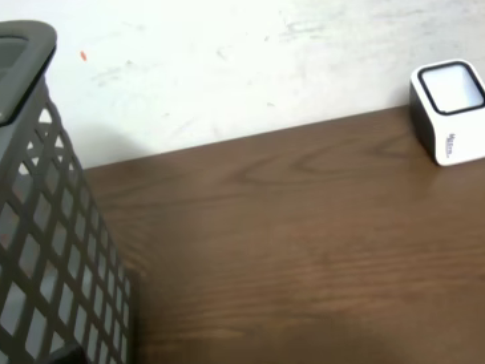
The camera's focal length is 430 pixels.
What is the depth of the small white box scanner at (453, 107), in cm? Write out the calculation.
Physical size ≈ 13.5 cm
Edges: (443, 62), (466, 161)
Size in pixels = √((466 - 443)² + (161 - 62)²) = 102 px
Distance from the camera = focal length · physical size / size in pixels = 430 · 13.5 / 102 = 56.9 cm
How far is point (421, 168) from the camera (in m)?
0.564
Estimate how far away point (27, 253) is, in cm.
24.4
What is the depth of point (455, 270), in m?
0.443
